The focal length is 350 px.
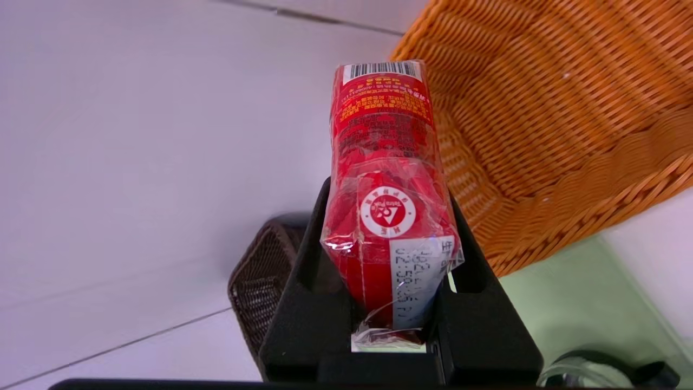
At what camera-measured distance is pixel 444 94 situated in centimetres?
35.0

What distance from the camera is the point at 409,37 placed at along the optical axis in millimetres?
296

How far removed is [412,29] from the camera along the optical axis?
0.955 feet

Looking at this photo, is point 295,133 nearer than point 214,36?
No

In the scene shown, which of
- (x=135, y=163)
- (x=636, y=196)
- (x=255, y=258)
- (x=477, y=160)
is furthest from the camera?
(x=255, y=258)

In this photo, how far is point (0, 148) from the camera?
0.723 ft

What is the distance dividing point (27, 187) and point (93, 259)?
162 millimetres

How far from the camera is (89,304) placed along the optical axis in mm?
484

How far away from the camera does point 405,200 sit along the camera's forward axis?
0.078 m

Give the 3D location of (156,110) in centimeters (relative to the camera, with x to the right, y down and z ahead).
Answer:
(-13.9, -6.2, 25.2)

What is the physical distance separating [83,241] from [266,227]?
22.1 cm

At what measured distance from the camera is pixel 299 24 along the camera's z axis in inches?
9.54

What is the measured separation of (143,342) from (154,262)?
16.24 inches

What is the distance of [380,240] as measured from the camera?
2.94 inches

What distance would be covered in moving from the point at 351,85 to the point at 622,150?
23.5 centimetres

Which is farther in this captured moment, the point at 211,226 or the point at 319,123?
the point at 211,226

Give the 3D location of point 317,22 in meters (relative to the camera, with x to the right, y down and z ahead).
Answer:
(-0.023, -0.124, 0.248)

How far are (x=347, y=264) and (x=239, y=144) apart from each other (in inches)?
11.05

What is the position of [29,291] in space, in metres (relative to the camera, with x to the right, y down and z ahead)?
(-0.355, 0.105, 0.386)

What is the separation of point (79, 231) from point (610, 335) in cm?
48.0

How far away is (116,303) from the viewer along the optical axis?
0.522 meters

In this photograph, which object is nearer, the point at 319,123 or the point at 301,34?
the point at 301,34

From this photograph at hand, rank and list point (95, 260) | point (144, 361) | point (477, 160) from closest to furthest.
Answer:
point (477, 160), point (95, 260), point (144, 361)
